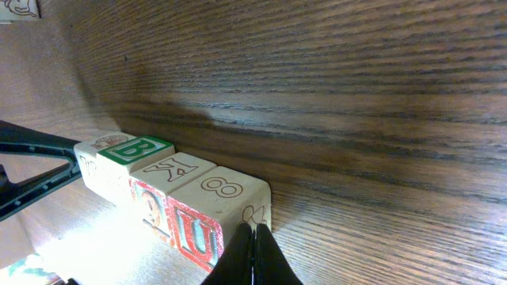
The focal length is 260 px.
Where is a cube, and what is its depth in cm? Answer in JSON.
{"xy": [224, 199], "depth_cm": 9.9}
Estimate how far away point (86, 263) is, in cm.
38.1
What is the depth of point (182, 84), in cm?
12.2
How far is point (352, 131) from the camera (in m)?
0.08
